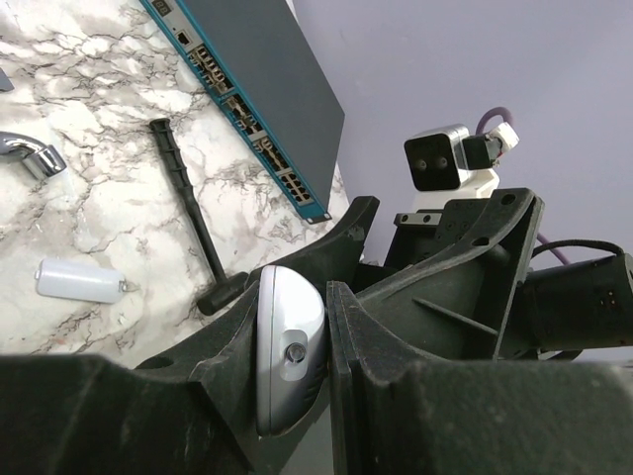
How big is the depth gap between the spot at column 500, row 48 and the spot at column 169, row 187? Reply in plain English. 29.9 cm more distance.
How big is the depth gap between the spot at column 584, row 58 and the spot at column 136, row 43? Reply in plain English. 25.1 cm more distance.
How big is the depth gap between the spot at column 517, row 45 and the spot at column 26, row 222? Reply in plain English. 41.2 cm more distance.
